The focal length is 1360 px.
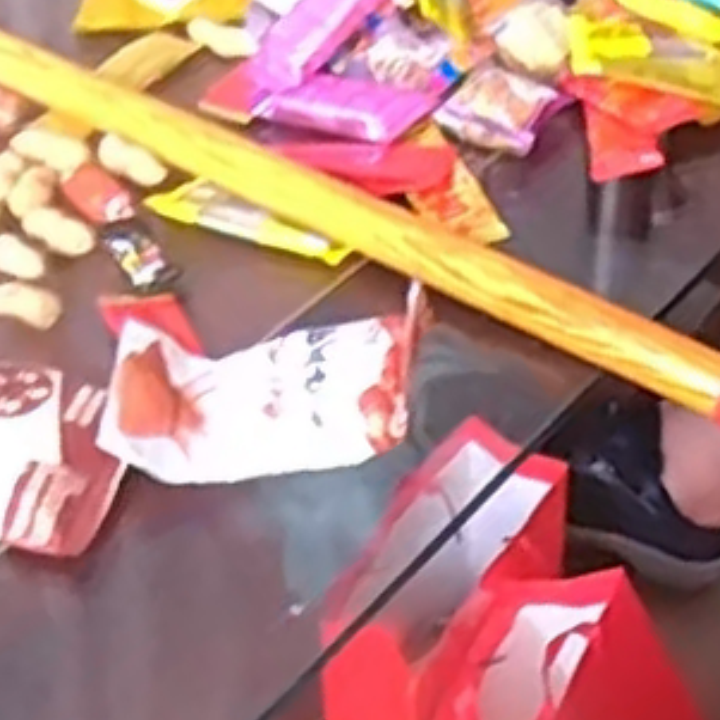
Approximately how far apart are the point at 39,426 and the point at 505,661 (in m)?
0.376

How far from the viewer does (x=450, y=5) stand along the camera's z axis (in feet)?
2.446

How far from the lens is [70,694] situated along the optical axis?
1.761 meters

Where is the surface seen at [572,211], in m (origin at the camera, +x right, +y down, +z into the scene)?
(0.107, -0.073, 0.690)

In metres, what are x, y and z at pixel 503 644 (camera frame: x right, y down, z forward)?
(0.087, 0.174, 0.816)

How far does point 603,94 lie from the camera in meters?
0.702

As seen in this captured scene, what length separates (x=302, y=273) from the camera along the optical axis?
639 millimetres

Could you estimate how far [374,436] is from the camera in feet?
1.672

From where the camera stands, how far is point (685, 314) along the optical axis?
1158mm

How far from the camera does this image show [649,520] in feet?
3.160

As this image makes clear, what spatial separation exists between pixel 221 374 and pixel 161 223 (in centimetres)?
11.0

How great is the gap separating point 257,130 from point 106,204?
0.104 metres

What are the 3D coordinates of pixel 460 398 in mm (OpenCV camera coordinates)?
(76, 29, 1027)

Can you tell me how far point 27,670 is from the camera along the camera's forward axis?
1711 millimetres

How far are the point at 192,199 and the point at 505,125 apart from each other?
6.14 inches

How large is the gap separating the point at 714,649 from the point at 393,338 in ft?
2.002

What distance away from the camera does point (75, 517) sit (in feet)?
1.685

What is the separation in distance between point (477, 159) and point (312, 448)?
0.770ft
